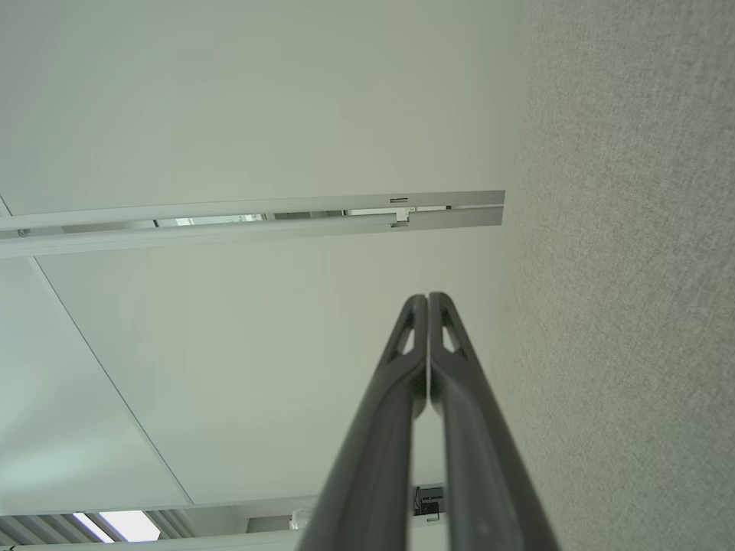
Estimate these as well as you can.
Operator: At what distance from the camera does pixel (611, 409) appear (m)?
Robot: 0.207 meters from the camera.
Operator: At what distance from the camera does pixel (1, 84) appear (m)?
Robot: 0.694 meters from the camera.
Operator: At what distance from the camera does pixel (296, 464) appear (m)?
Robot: 1.236 meters from the camera.
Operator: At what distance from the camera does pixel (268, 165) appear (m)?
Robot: 0.741 meters from the camera.
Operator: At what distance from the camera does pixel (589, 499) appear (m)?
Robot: 0.238 meters from the camera.
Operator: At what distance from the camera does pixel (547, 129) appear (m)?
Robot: 0.279 meters from the camera.
